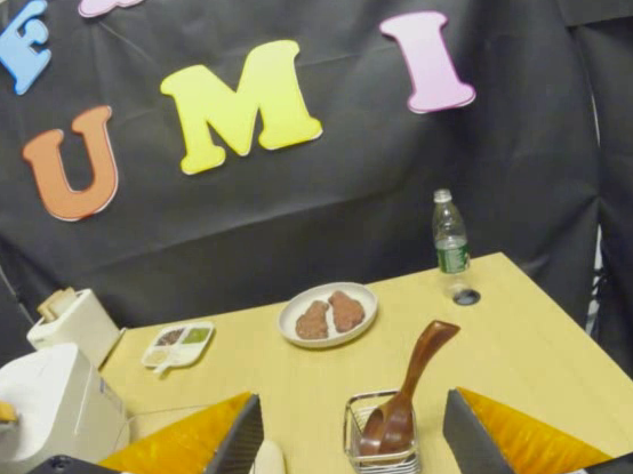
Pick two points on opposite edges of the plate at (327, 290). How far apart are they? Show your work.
Actual span: about 20.3 cm
Edges: (279, 326), (377, 304)
Span in pixels = sqrt((377 - 279)^2 + (326 - 304)^2) = 100 px
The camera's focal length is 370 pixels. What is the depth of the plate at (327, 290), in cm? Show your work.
Distance = focal length * actual span / span in pixels = 370 * 20.3 / 100 = 75.1 cm
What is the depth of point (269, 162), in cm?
83.0
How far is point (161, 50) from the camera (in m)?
0.714
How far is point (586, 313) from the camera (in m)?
0.977
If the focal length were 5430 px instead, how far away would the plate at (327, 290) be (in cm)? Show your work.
Distance = focal length * actual span / span in pixels = 5430 * 20.3 / 100 = 1102.3 cm
